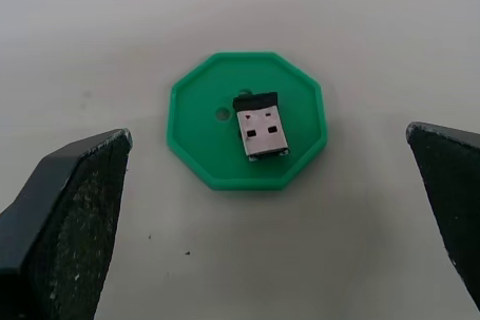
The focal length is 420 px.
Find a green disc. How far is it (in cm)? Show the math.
Location: (205, 146)
Edge pixels: (169, 120), (324, 120)
Apparent span = 324 − 169 = 155 px
Physical span ≈ 4.6 cm
Depth = focal length × physical span / apparent span = 420 × 4.6 / 155 = 12.5 cm
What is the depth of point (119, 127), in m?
0.127
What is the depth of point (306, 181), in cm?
11.4
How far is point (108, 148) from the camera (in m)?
0.087
